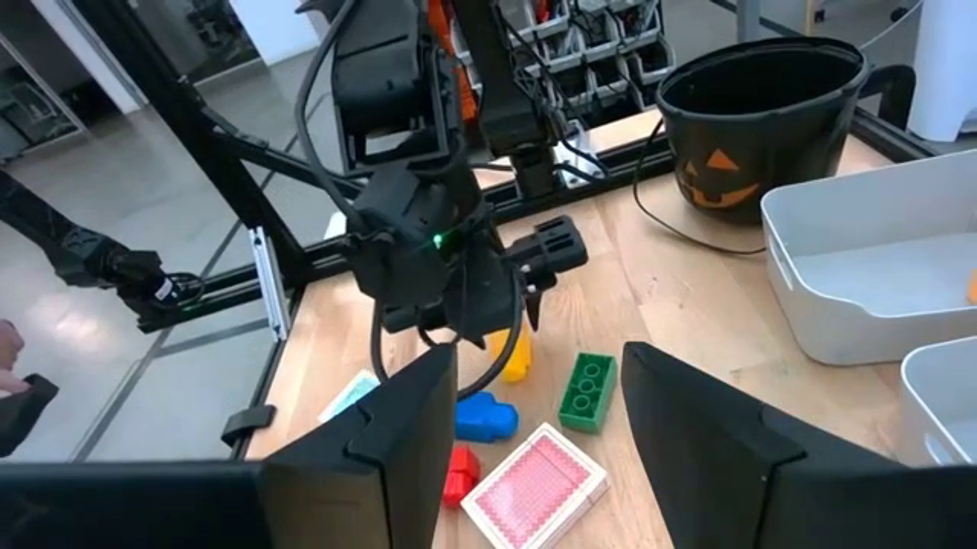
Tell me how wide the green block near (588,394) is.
Close to 0.034 m.
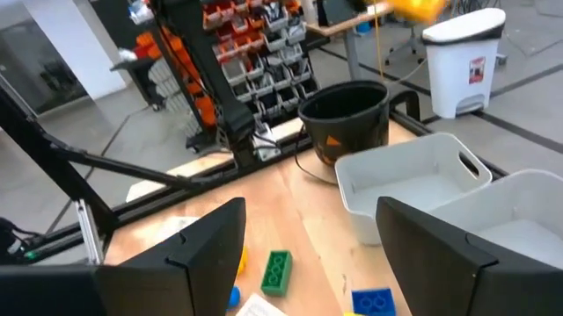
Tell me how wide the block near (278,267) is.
Close to 0.036 m.
